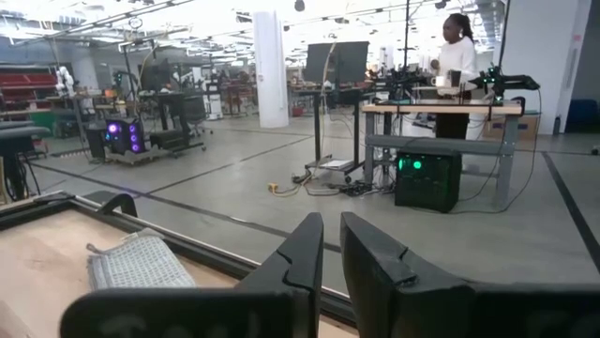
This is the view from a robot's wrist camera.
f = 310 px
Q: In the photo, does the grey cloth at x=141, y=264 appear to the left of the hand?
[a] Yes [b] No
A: [a]
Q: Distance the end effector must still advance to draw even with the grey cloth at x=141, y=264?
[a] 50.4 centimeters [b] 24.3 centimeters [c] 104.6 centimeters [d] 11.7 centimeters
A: [b]
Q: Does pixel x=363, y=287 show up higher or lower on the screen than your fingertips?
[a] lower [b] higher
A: [a]
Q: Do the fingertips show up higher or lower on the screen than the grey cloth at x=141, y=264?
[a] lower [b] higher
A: [b]
